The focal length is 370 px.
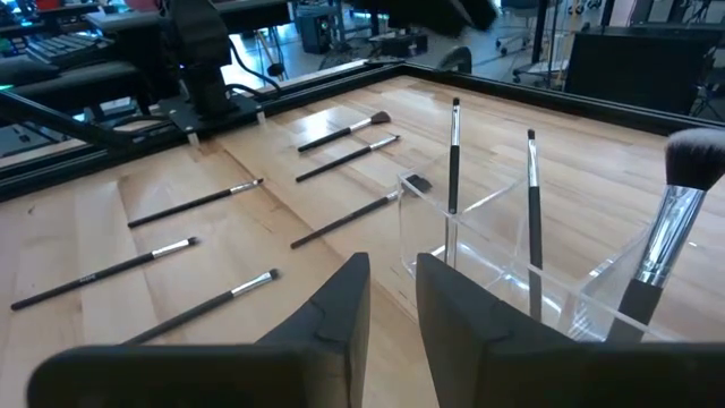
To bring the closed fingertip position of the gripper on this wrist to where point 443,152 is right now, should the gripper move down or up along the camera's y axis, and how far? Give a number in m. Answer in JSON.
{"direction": "up", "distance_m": 0.083}

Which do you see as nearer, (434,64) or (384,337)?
(384,337)

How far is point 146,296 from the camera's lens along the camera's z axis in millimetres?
283

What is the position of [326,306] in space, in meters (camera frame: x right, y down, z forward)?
(-0.006, 0.019, 0.070)

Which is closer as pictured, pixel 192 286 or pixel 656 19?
pixel 192 286

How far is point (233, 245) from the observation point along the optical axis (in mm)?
326

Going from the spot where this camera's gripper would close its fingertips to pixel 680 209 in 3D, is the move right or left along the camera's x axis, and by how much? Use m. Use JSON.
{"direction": "right", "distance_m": 0.148}

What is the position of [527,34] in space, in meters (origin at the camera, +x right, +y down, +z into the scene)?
(1.743, -1.781, 3.775)

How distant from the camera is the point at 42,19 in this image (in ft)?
9.030

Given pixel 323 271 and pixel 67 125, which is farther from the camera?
pixel 67 125

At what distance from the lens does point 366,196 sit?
1.217ft

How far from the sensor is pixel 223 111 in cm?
55.9

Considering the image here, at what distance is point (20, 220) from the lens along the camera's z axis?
399 millimetres

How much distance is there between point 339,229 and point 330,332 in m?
0.270

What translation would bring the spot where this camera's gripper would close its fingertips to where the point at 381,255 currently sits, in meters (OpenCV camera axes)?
(0.007, 0.021, 0.187)

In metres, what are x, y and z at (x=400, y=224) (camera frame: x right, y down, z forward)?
(0.036, 0.016, 0.321)

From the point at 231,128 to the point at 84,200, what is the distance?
0.714 feet

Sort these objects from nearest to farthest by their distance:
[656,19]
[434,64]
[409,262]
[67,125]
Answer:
[409,262], [67,125], [434,64], [656,19]

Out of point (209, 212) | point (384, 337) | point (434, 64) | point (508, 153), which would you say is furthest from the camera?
point (434, 64)

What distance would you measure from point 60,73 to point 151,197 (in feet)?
1.788

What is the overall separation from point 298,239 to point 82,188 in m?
0.316

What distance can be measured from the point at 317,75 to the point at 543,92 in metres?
0.403

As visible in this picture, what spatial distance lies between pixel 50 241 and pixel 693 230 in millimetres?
571

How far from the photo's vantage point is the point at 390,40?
403.1 centimetres

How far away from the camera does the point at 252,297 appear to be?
0.893 feet

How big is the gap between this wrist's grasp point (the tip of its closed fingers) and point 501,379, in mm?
53

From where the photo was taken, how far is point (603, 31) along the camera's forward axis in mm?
1969
